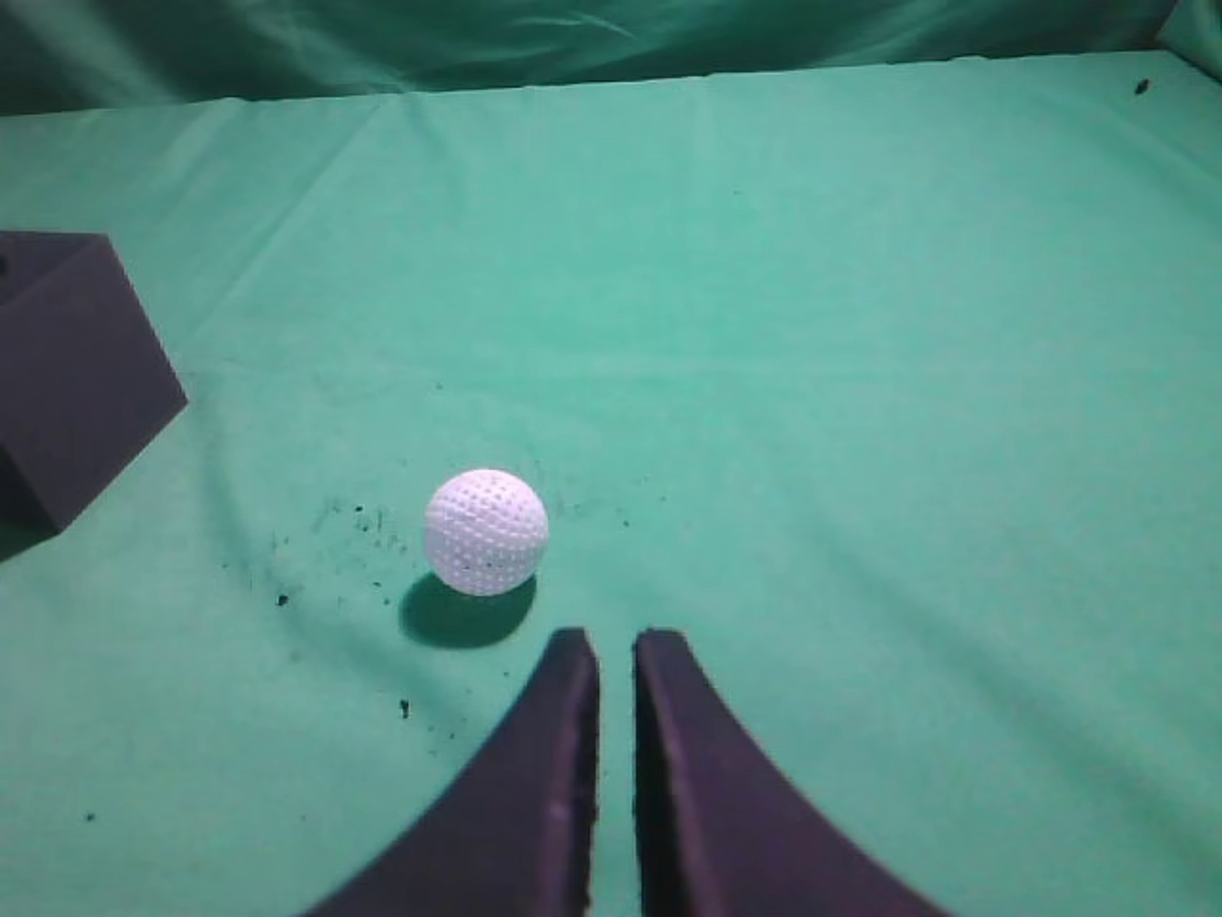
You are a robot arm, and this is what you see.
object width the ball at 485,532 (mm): 37
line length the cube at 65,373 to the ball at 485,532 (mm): 180
